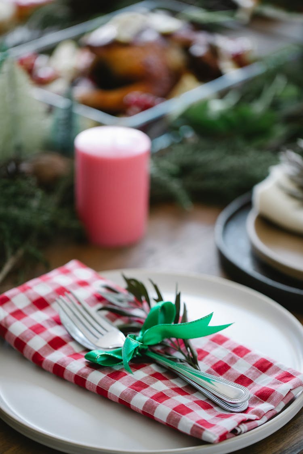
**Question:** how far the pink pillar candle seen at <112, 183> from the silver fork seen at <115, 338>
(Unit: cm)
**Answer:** 24 cm.

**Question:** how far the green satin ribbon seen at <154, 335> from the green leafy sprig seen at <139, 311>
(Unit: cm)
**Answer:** 6 cm.

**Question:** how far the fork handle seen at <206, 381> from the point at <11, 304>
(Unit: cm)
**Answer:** 18 cm.

